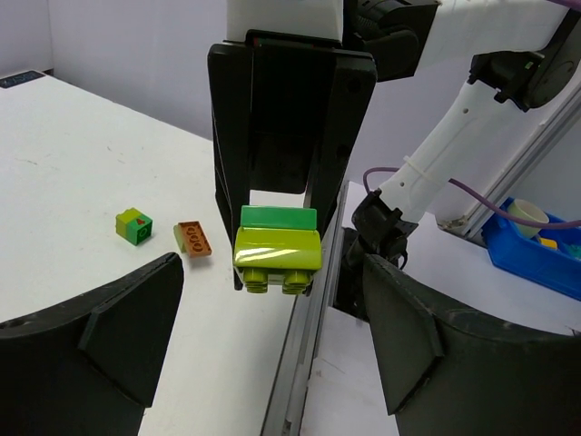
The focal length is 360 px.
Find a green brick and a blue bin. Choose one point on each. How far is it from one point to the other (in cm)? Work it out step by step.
Green brick: at (259, 217), depth ≈ 14.7 cm
Blue bin: at (521, 256), depth ≈ 74.0 cm
Gap across the image ≈ 51.5 cm
Depth gap = 74.0 − 14.7 = 59.3 cm
Total distance = √(gap across the image² + depth gap²) = √(51.5² + 59.3²) = 78.5 cm
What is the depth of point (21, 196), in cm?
51.0
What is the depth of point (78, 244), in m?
0.48
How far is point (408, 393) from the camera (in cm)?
9.2
